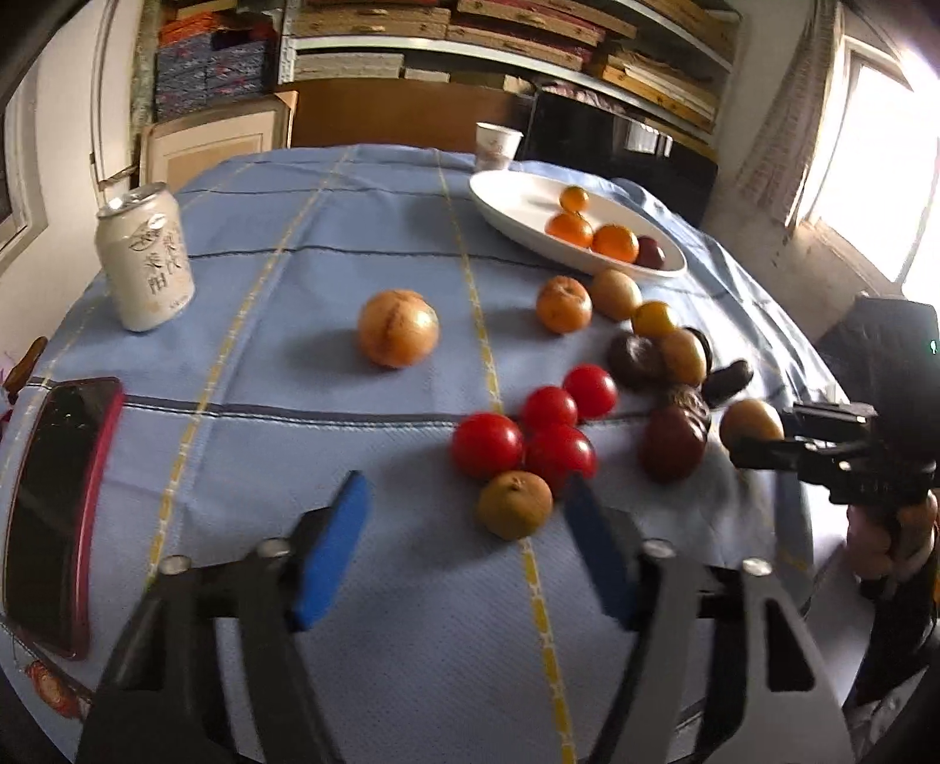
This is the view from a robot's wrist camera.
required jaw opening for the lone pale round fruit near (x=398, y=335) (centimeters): 4
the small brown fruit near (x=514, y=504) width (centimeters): 3
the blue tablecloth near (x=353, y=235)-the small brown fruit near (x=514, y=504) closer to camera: small brown fruit
